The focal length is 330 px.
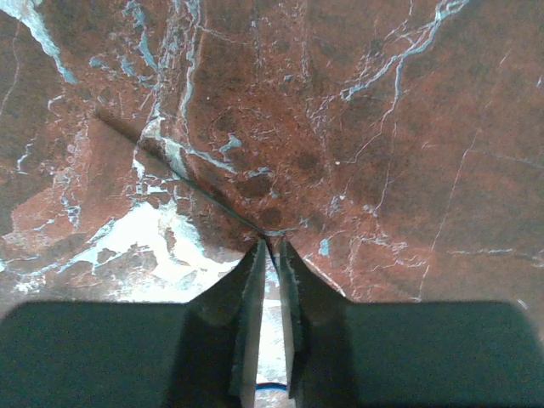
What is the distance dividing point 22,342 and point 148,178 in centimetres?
11.0

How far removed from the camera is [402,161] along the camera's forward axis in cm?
14.8

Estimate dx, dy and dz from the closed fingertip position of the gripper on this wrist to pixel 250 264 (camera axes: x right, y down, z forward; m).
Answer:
(-0.001, 0.002, -0.038)

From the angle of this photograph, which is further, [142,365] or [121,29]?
[121,29]

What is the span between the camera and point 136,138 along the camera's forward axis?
0.13 metres

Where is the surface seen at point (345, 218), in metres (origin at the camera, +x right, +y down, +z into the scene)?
(0.033, 0.006, 0.153)

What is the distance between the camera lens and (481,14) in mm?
133

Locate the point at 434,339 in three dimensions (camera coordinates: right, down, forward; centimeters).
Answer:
(1.6, 1.3, 3.2)

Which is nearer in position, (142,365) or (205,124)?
(142,365)

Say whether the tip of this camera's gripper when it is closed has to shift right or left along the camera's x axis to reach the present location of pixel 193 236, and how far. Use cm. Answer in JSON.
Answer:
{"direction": "left", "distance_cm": 2.9}

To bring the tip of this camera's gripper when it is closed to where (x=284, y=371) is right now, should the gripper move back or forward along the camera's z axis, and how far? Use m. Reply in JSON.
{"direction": "forward", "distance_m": 0.025}

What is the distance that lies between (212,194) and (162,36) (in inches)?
2.46

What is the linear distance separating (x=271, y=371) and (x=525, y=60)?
0.19m

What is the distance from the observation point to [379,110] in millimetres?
140

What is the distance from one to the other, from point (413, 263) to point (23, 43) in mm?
186

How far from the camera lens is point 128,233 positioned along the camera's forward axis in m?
0.14

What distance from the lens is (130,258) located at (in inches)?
5.71

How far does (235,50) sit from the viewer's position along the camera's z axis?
0.12 m

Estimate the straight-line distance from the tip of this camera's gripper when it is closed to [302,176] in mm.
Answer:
36

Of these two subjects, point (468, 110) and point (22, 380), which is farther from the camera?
point (468, 110)

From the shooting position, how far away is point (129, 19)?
118 mm

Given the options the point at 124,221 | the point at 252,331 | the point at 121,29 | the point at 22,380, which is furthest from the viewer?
the point at 124,221

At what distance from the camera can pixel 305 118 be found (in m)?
0.14

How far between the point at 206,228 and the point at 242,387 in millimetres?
81

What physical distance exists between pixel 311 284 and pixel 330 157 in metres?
0.07

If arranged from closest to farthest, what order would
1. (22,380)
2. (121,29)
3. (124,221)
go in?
(22,380)
(121,29)
(124,221)

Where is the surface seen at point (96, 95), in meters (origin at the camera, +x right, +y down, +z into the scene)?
(-0.066, -0.041, 0.124)
